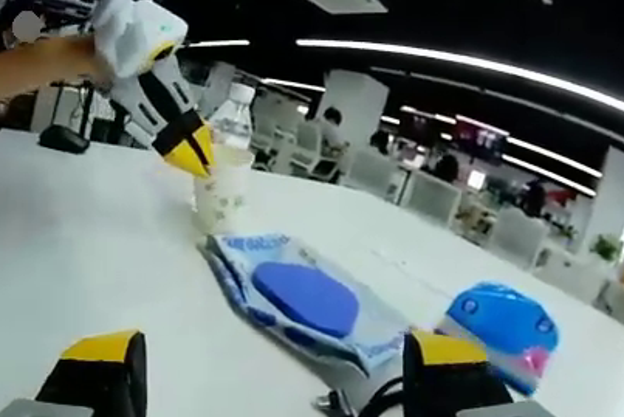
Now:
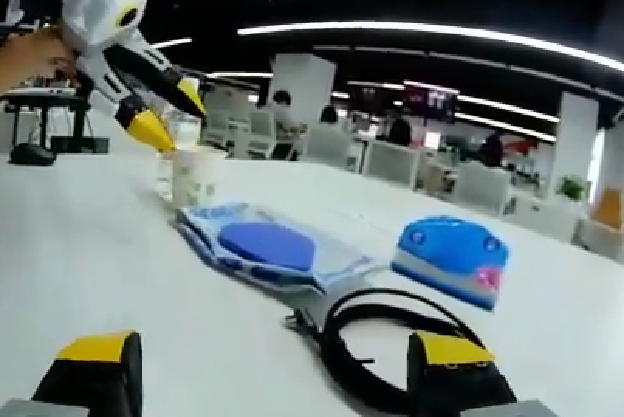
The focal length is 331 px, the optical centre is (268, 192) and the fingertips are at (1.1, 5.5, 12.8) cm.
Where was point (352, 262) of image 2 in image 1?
[397, 334]
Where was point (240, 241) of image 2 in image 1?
[276, 287]
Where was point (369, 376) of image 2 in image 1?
out of view
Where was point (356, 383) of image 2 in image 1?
out of view
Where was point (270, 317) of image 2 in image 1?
[299, 392]
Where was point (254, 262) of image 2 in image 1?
[290, 321]
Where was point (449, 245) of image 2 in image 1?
[501, 320]
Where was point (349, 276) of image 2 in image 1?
[394, 354]
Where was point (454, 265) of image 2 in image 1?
[502, 343]
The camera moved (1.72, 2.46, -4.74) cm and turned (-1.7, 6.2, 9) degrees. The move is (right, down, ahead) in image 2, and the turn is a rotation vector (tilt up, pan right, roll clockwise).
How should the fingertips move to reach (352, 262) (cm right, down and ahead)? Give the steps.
Same point in image 1: (397, 334)
Lens distortion: too large to triangulate
Depth ≈ 30.0 cm
Right of the camera ≈ 7.9 cm
Down from the camera ≈ 6.6 cm
From the fingertips = (right, down, depth) - fingertips = (7.9, 6.6, 30.0) - (1.1, 5.5, 12.8) = (6.8, 1.1, 17.2) cm
Would the fingertips close on that exact spot? no
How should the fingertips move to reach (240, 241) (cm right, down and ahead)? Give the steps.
Same point in image 1: (276, 287)
Lens distortion: small
Corrected for the turn = (276, 287) rotated by (1.7, -6.2, -9) degrees = (254, 277)
Disparity in y = 277 - 241 = 36 px
Pixels from centre = 277 - 192 = 85 px
Depth = (focal length × move down - pixels from centre × move ahead) / disparity = (331 × 2.46 - 85 × (-4.74)) / 36 = (814.26 - (-402.9)) / 36 = 1217.16 / 36 = 33.8 cm
Right of the camera = (x - centre x) × depth / focal length = (240 - 268) × 33.8 / 331 = -2.9 cm
Down from the camera = (y - centre y) × depth / focal length = (241 - 192) × 33.8 / 331 = 5.0 cm
From the fingertips = (right, down, depth) - fingertips = (-2.9, 5.0, 33.8) - (1.1, 5.5, 12.8) = (-4.0, -0.5, 21.0) cm
Would the fingertips close on that exact spot? no
